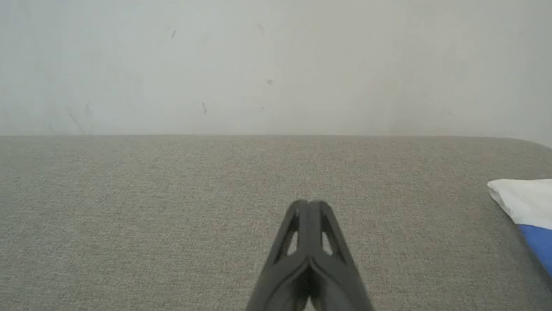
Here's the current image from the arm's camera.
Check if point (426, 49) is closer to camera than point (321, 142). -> no
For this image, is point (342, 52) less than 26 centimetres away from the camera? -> no
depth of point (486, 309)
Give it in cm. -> 21.0
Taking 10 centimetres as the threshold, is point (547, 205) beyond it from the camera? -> yes
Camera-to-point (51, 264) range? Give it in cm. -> 26.9
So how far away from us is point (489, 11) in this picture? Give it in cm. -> 47.9
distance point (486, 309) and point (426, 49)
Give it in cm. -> 42.1
